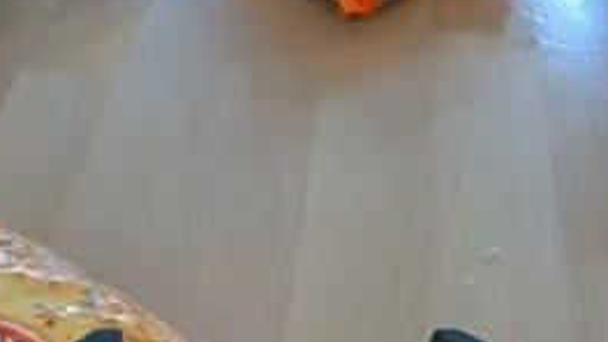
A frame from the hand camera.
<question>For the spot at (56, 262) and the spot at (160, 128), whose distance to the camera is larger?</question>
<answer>the spot at (160, 128)</answer>
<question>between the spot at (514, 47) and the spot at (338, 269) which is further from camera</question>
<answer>the spot at (514, 47)</answer>
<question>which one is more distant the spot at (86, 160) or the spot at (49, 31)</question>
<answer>the spot at (49, 31)</answer>
